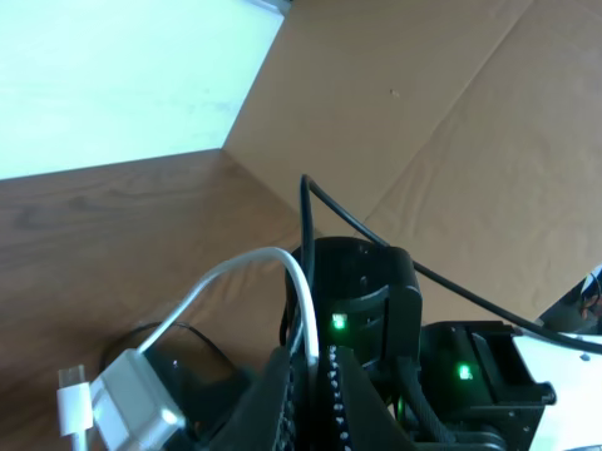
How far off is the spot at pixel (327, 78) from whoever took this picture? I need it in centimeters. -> In this image, the depth of the spot at pixel (327, 78) is roughly 88.9cm.
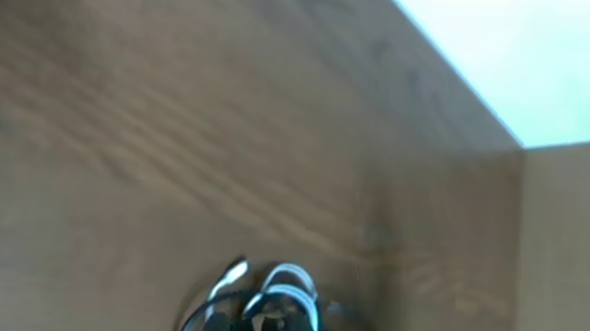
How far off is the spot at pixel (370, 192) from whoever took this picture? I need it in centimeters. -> In this image, the depth of the spot at pixel (370, 192) is roughly 59.3cm.
